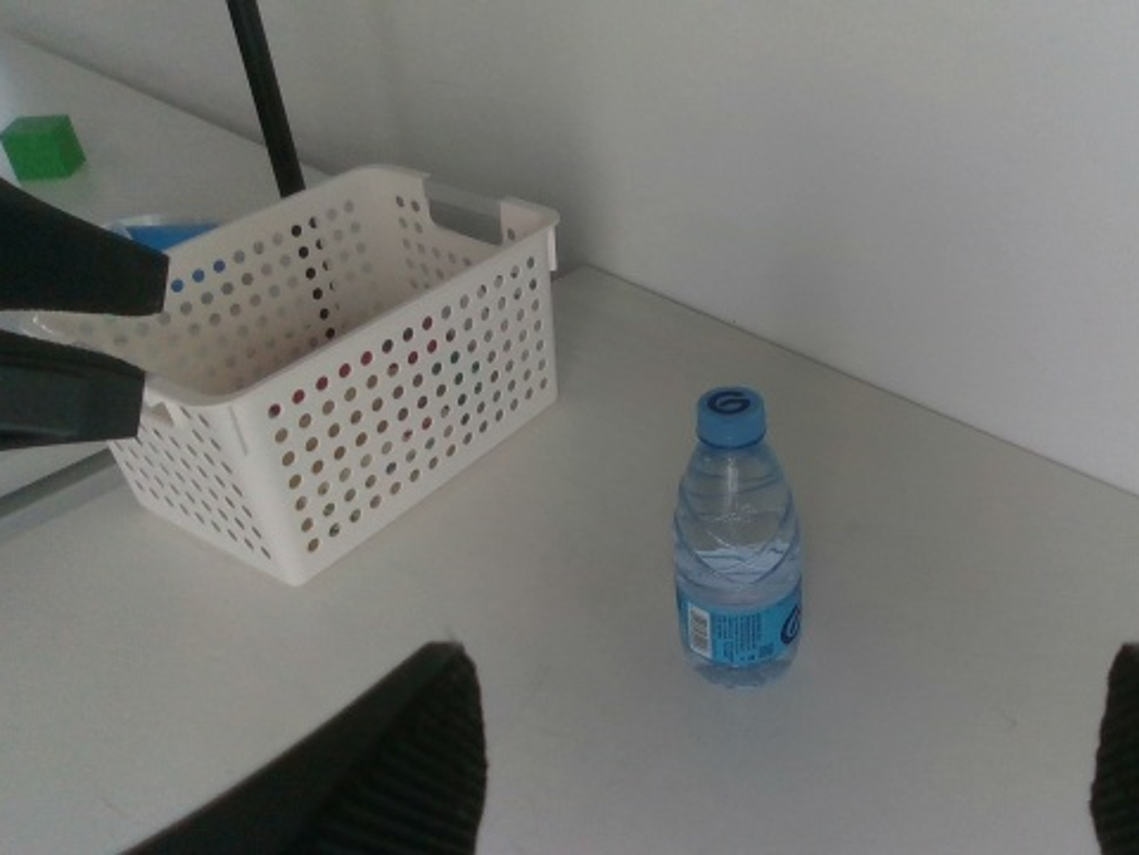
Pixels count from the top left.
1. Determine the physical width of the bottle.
6.0 cm
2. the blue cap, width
3.1 cm
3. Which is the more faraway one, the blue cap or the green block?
the green block
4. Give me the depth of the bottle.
49.4 cm
